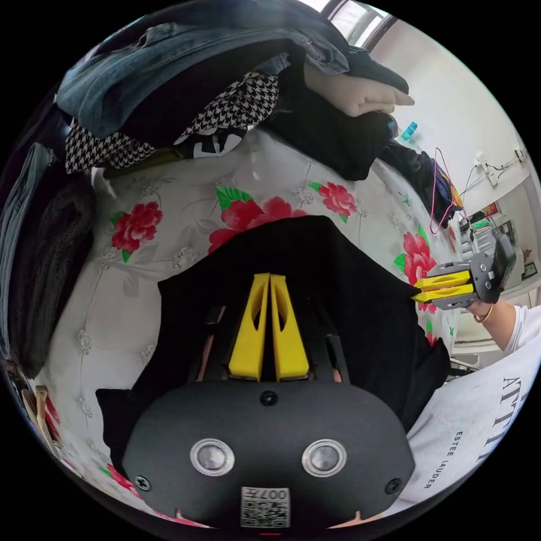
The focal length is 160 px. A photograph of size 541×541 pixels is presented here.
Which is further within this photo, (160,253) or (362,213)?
(362,213)

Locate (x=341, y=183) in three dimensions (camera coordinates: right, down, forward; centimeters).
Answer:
(14.8, -19.7, 28.9)

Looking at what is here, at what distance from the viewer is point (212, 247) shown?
191mm

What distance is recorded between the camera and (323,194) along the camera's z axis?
0.26 m

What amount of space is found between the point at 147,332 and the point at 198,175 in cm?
24.4

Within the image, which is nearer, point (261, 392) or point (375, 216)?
point (261, 392)

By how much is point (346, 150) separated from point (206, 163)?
30.2 centimetres

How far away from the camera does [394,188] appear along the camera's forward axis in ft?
1.19

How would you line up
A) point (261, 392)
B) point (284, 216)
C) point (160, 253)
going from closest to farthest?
point (261, 392) → point (160, 253) → point (284, 216)

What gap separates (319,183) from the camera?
0.27 metres

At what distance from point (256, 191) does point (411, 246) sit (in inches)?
14.86

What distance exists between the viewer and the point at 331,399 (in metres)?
0.04

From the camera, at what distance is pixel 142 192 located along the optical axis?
0.608ft

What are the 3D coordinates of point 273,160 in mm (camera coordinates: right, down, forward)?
(2, -222, 263)

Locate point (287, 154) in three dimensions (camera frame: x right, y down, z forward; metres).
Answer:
(0.033, -0.257, 0.280)

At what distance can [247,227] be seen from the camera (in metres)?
0.21

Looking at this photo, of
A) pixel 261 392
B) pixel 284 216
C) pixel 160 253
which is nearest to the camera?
pixel 261 392

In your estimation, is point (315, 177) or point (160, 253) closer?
point (160, 253)

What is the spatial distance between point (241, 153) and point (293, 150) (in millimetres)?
122

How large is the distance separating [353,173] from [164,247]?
1.328 feet

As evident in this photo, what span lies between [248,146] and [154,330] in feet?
1.19

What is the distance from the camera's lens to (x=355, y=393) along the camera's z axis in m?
0.04

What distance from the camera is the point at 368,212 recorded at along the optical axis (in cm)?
28.3
